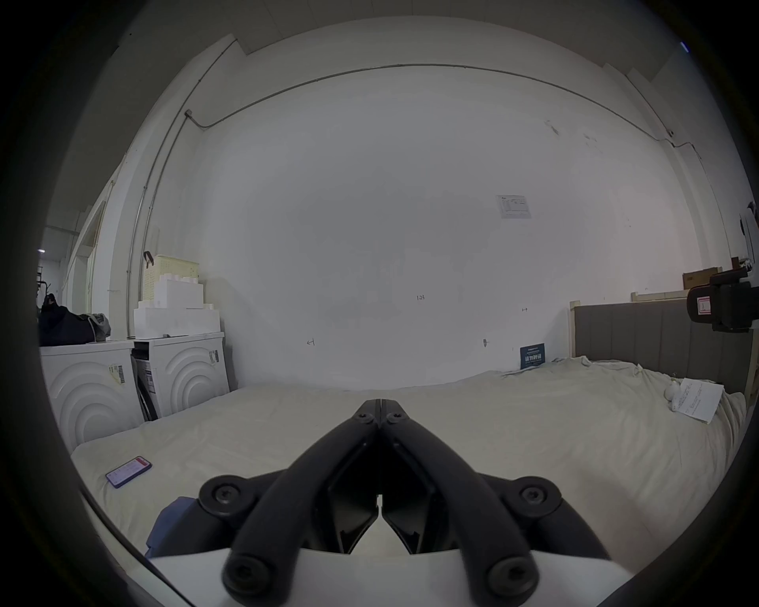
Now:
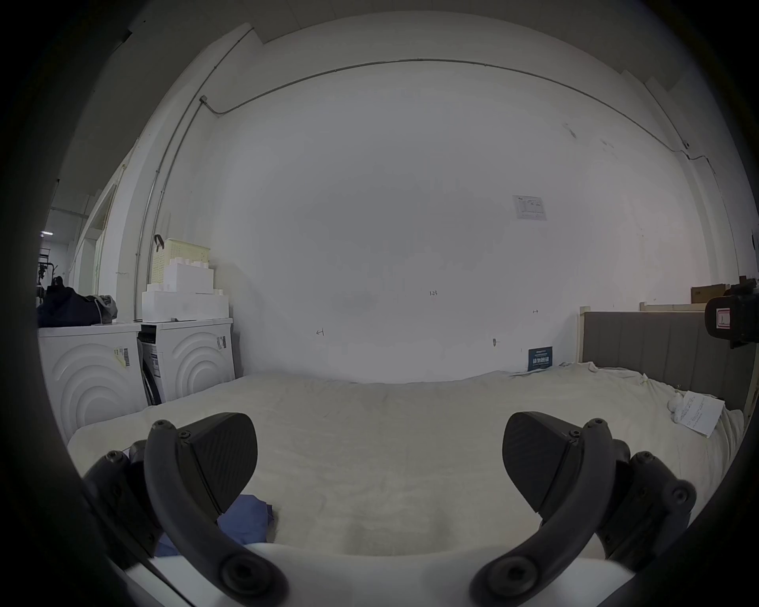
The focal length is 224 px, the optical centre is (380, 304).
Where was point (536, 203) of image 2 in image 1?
[520, 201]
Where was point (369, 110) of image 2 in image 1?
[350, 118]
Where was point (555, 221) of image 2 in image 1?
[540, 218]
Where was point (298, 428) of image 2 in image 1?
[290, 438]
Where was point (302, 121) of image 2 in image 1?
[285, 132]
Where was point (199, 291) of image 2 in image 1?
[189, 306]
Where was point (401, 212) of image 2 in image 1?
[385, 218]
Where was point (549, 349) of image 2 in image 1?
[541, 345]
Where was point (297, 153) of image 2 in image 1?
[281, 164]
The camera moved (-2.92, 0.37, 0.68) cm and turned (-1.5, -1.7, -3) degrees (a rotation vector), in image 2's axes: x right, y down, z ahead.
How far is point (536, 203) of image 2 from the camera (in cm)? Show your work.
Same point in image 1: (520, 201)
Lens distortion: too large to triangulate
Estimated depth ≈ 110.7 cm
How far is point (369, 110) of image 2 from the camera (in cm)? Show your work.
Same point in image 1: (350, 118)
Lens distortion: too large to triangulate
Estimated depth ≈ 126.4 cm
